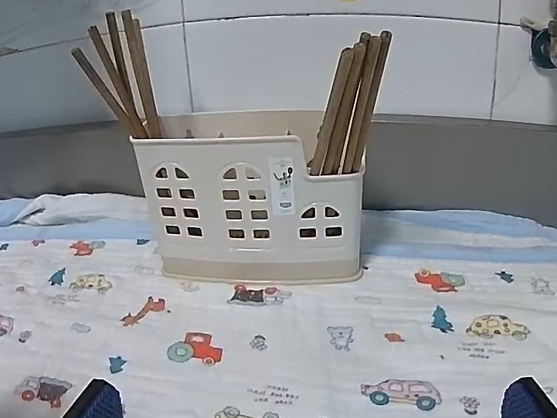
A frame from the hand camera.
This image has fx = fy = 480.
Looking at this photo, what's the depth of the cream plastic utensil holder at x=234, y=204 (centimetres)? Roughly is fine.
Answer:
39 cm
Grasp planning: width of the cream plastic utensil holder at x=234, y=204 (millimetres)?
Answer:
188 mm
